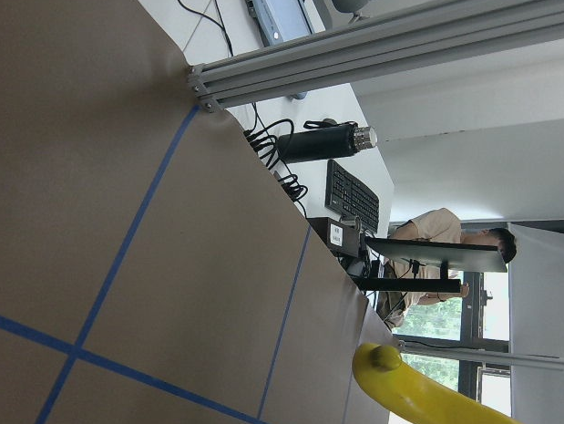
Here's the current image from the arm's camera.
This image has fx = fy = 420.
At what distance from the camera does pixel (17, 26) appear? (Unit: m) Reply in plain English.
Relative to the camera, pixel (17, 26) sits at a depth of 0.398 m.

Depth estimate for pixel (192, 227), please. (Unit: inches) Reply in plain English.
The distance between the lens and pixel (192, 227) is 23.4 in.

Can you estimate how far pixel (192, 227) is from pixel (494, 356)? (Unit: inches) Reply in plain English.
Pixel (192, 227) lies at a distance from pixel (494, 356) of about 48.0 in.

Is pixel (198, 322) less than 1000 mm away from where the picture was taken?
Yes

